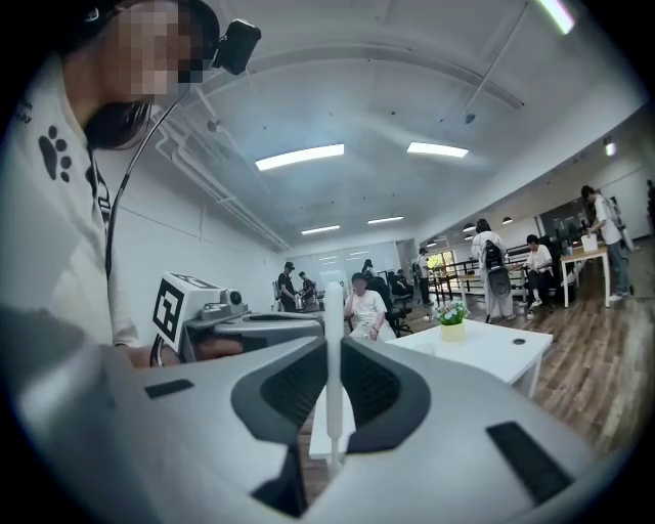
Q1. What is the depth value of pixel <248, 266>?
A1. Approx. 3.49 metres.

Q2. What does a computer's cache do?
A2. It keeps frequently used data close at hand so it can be accessed faster.

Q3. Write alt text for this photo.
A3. A fisheye view from a gripper shows a slim white object between its jaws in a busy room with white tables and several people.

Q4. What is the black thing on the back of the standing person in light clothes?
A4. It is a backpack.

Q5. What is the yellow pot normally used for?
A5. Holding a plant or flowers

